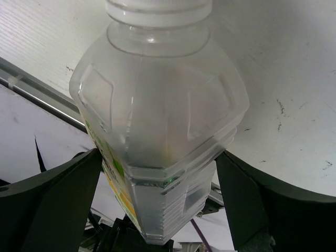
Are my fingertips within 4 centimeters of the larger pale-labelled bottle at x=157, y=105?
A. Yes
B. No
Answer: B
